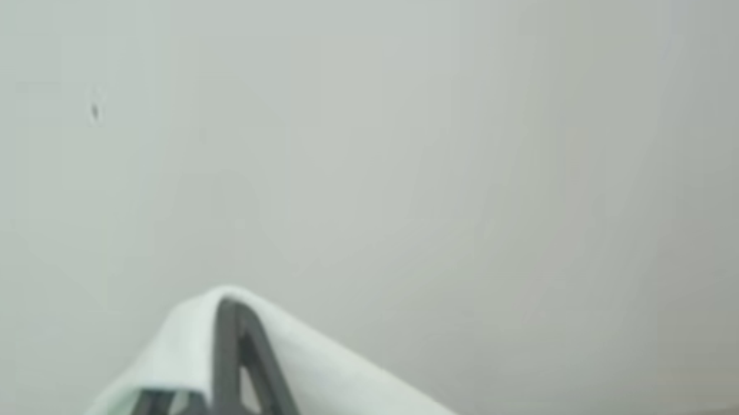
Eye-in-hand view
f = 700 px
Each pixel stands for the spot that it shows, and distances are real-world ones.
pixel x=706, y=304 ↔ pixel x=218, y=183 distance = 62 centimetres
camera depth of pixel x=218, y=183 = 56 centimetres
3D dist pixel x=440, y=20 to pixel x=249, y=16 = 17 centimetres
